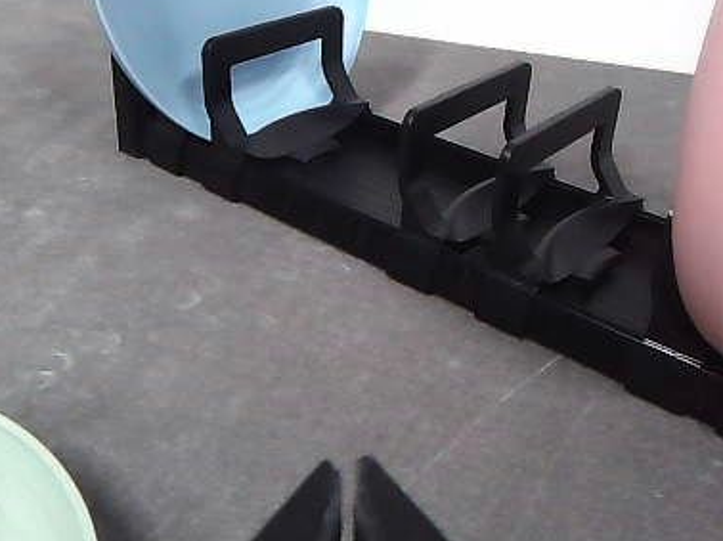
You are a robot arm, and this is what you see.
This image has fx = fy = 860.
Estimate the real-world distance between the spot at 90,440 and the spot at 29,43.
Somewhere around 436mm.
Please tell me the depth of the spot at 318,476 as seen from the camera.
Roughly 118mm.
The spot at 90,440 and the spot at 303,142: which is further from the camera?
It would be the spot at 303,142.
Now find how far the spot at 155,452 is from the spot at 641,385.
About 184mm.
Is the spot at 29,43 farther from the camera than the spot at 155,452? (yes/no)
Yes.
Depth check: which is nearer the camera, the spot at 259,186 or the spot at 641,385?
The spot at 641,385 is closer to the camera.
